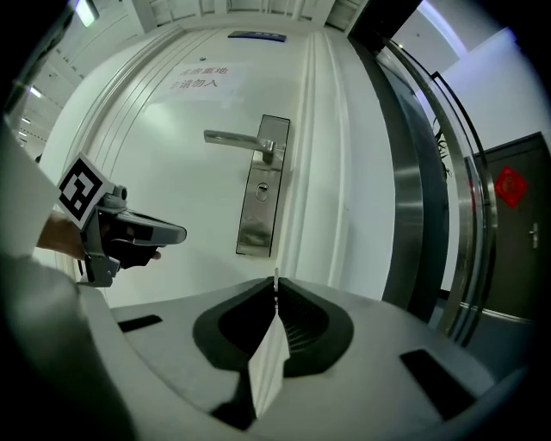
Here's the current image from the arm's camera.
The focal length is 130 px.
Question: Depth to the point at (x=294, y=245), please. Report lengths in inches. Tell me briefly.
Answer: The point at (x=294, y=245) has a depth from the camera of 9in.

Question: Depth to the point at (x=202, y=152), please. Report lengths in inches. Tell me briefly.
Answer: The point at (x=202, y=152) has a depth from the camera of 10in.

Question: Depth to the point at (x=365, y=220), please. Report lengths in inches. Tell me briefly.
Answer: The point at (x=365, y=220) has a depth from the camera of 11in.

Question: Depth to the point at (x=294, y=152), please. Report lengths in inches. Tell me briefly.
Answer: The point at (x=294, y=152) has a depth from the camera of 10in.

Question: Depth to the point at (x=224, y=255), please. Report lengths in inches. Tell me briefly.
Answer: The point at (x=224, y=255) has a depth from the camera of 10in.

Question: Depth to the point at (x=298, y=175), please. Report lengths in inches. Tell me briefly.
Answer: The point at (x=298, y=175) has a depth from the camera of 10in.

